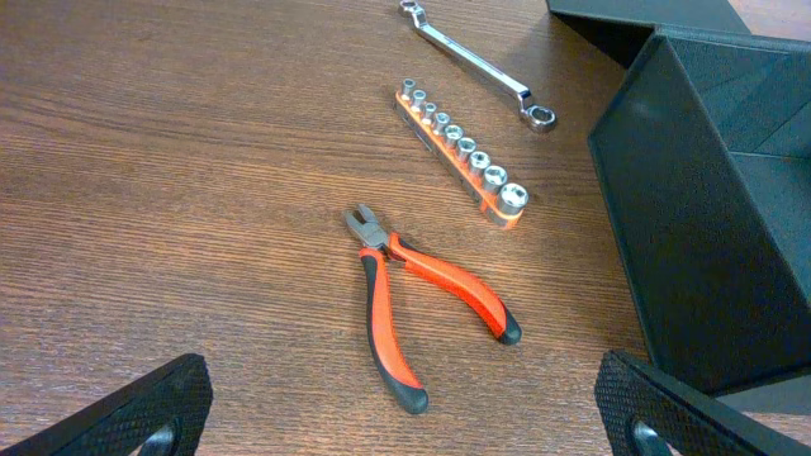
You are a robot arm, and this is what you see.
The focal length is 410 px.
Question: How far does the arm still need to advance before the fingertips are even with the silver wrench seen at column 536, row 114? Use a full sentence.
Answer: Along the tool axis, the silver wrench seen at column 536, row 114 sits beyond the tool tip by 225 millimetres.

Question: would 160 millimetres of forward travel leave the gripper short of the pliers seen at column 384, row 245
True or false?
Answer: False.

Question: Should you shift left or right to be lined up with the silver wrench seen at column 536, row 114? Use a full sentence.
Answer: Compared with the jaws, the silver wrench seen at column 536, row 114 is off to the right.

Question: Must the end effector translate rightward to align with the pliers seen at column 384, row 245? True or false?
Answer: False.

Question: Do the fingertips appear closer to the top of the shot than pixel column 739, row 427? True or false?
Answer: True.

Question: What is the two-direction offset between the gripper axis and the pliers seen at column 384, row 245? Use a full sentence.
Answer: To line the gripper up with the pliers seen at column 384, row 245 in its own frame, it should move 11 millimetres to the left and 30 millimetres down.

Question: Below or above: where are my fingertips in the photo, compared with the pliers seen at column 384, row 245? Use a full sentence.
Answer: In the photo, the fingertips are below the pliers seen at column 384, row 245.

